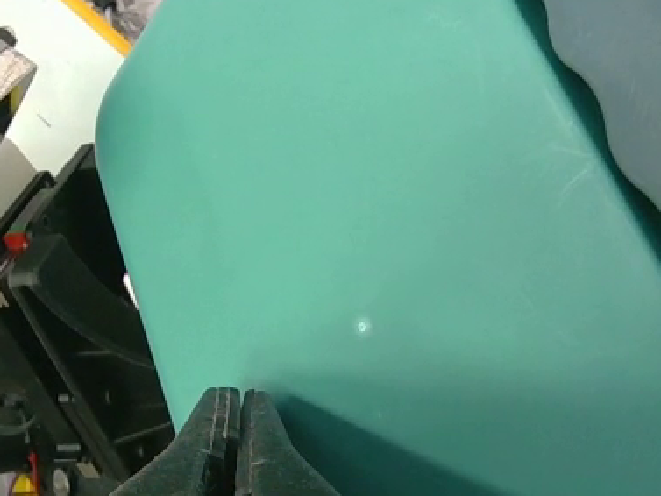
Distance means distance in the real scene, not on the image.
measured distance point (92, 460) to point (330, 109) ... 172 mm
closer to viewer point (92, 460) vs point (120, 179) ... point (120, 179)
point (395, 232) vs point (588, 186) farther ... point (395, 232)
